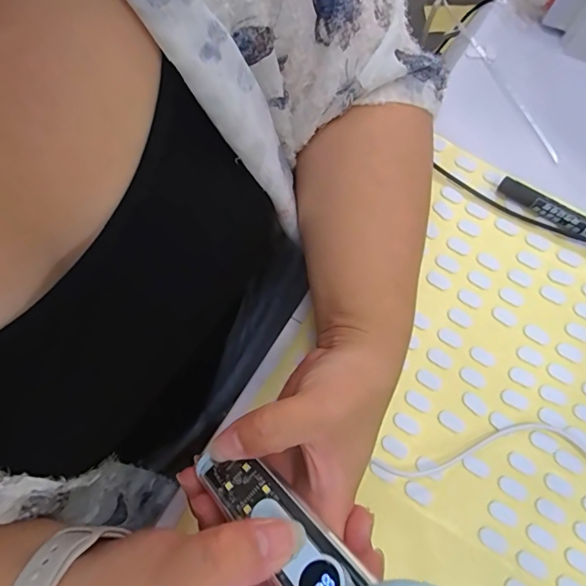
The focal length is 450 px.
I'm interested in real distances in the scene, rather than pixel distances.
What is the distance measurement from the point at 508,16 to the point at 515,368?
1.081 ft

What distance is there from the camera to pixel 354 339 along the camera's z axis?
0.818 ft

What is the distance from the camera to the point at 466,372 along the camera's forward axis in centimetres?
31.6

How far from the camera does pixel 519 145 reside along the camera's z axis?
0.409m

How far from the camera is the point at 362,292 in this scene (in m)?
0.262

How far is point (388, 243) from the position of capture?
0.889 feet

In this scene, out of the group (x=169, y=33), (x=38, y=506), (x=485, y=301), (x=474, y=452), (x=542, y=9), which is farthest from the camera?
(x=542, y=9)

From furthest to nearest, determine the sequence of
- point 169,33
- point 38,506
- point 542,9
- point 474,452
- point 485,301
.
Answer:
point 542,9 > point 485,301 > point 474,452 > point 38,506 > point 169,33

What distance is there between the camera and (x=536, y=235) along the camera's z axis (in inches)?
13.76

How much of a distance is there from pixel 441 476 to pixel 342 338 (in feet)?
0.399

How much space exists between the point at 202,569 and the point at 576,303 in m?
0.311

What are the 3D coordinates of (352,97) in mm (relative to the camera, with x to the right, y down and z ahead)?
(38, -124, 284)

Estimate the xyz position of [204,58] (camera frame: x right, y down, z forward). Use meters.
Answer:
(-0.038, -0.102, 0.195)

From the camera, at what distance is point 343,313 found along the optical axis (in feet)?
0.862

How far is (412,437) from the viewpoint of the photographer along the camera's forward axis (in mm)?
301

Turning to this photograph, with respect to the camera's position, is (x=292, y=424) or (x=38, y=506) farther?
(x=38, y=506)

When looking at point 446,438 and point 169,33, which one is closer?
point 169,33

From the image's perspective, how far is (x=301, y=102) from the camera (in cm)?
28.7

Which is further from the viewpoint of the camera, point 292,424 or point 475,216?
point 475,216

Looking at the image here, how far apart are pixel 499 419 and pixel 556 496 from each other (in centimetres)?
5.7

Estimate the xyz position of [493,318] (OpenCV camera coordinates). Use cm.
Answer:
(14.6, 1.8, 32.9)

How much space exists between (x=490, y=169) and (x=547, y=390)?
17.6cm

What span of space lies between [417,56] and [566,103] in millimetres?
190
